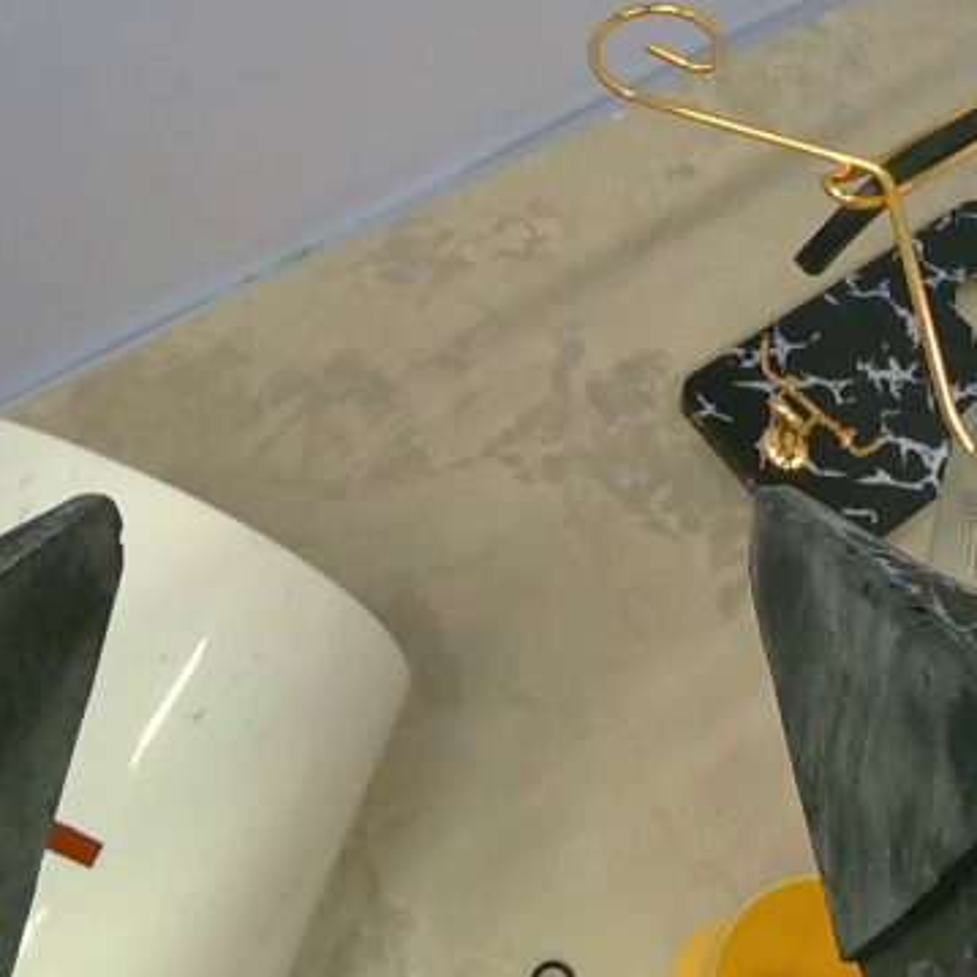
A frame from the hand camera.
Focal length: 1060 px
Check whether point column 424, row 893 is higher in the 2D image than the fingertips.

No

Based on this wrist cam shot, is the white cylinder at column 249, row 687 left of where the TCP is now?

Yes

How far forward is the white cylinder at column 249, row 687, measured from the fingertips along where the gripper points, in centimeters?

Approximately 6.7 centimeters

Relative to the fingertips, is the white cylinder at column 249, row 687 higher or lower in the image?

Lower

